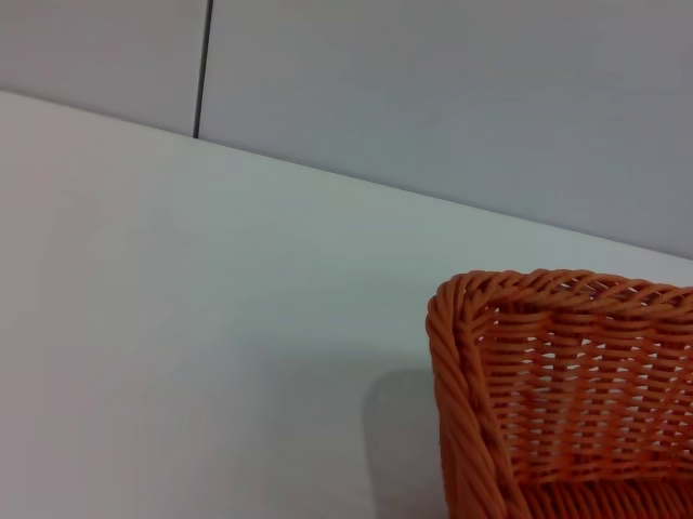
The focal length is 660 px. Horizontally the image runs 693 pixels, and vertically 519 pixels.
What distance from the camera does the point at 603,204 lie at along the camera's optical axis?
1.736ft

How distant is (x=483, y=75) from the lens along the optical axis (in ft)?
1.45

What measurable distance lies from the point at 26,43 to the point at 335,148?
21.4cm

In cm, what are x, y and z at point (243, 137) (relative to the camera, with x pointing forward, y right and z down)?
(47.5, -6.9, -9.0)

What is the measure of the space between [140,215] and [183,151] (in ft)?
0.27

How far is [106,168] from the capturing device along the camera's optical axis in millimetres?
430

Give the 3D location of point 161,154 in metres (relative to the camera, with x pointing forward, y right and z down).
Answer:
(0.457, -0.122, -0.075)

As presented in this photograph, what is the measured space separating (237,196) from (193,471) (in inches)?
8.29

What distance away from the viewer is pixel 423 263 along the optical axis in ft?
1.45

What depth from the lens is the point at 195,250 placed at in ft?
1.27

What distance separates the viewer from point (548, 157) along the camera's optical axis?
1.622 feet

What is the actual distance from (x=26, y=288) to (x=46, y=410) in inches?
3.12

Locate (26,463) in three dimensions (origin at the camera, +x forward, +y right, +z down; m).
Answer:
(0.260, -0.122, 0.079)

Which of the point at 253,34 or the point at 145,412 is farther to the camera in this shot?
the point at 253,34

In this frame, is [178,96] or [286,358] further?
[178,96]

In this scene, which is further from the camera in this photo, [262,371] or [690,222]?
[690,222]

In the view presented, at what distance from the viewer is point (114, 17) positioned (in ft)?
1.39

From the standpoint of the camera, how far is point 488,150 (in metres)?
0.49

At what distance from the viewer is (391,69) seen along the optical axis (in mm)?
437

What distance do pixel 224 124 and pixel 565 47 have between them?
23.4cm

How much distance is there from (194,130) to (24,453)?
0.28m
